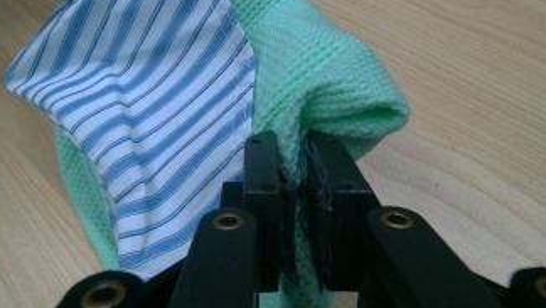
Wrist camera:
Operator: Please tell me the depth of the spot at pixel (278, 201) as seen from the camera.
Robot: About 0.074 metres from the camera.
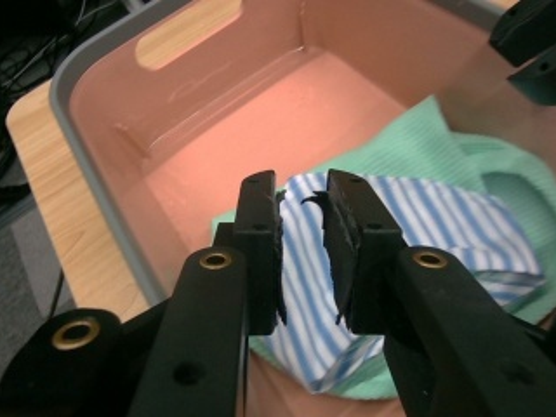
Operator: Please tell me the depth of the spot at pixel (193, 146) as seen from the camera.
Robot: About 0.272 metres from the camera.
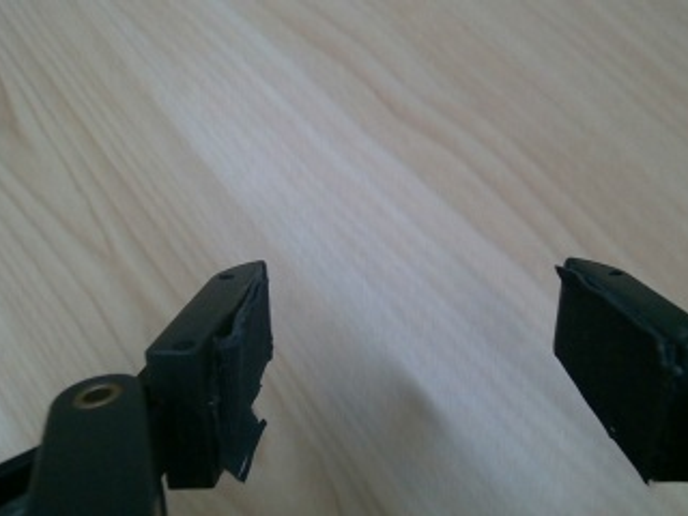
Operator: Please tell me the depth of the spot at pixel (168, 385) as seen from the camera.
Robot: About 0.068 metres from the camera.
